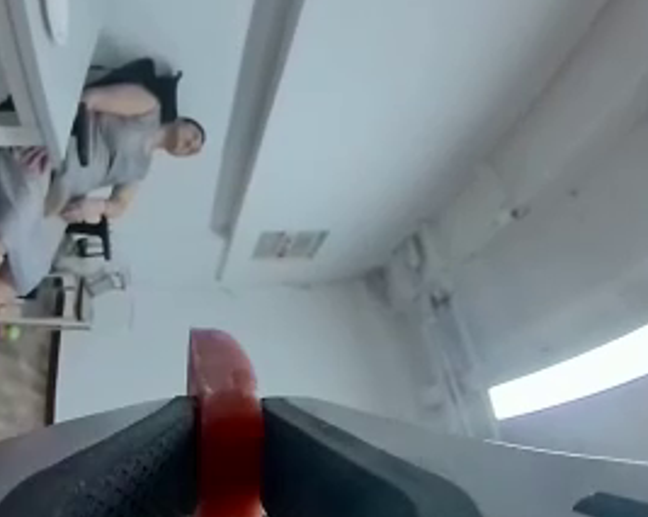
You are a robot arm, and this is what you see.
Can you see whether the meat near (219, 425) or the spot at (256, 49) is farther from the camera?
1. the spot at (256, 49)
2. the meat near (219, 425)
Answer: 1
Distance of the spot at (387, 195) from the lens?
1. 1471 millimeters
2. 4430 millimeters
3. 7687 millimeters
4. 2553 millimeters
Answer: 4
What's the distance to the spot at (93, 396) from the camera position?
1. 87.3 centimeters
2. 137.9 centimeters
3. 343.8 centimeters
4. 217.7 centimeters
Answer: 4
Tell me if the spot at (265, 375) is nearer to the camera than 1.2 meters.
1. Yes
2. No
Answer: 2
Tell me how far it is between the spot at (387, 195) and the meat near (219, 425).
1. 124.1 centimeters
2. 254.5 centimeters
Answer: 2
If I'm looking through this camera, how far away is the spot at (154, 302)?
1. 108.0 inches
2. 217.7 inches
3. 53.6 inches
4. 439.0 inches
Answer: 1
